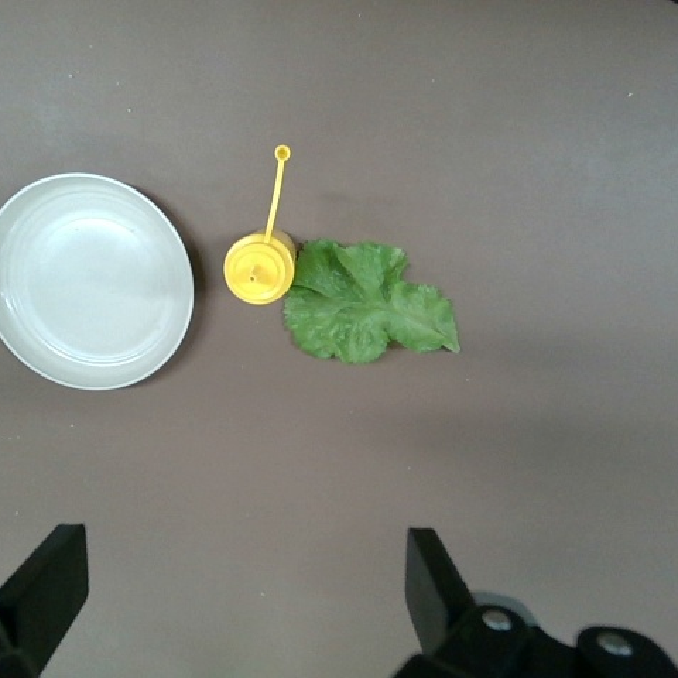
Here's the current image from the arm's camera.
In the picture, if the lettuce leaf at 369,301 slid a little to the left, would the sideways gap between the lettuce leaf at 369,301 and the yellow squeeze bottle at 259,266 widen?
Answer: no
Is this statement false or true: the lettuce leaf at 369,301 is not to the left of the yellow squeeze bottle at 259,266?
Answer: true
